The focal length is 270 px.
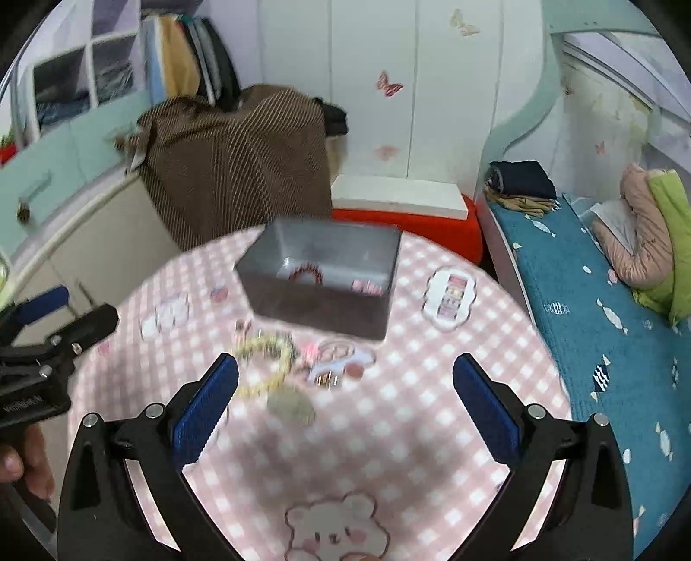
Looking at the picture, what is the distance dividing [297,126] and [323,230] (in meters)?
0.64

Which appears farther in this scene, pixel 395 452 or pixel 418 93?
pixel 418 93

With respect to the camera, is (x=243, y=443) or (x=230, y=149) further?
(x=230, y=149)

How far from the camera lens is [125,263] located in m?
0.65

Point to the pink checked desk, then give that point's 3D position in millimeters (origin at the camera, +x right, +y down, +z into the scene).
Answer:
(432, 432), at (69, 121, 181)

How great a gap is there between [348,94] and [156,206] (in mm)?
978

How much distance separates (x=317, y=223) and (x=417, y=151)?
1.15m

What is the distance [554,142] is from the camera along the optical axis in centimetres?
91.3

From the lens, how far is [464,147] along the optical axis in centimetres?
111.1

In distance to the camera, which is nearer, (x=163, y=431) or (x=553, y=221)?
(x=163, y=431)

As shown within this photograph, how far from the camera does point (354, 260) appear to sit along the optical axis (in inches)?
12.06

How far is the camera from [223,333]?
260 millimetres

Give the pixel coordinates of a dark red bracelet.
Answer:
(307,273)

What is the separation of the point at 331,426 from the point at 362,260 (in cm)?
18.2

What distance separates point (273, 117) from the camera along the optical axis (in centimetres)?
64.5

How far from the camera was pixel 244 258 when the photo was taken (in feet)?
0.80

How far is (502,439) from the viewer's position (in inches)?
2.37

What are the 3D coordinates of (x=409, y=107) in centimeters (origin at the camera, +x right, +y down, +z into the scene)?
(30.2, -81.9, 104.4)

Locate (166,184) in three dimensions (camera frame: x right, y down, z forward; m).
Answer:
(-0.598, -0.320, 0.701)

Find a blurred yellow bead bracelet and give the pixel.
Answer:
[264,362]
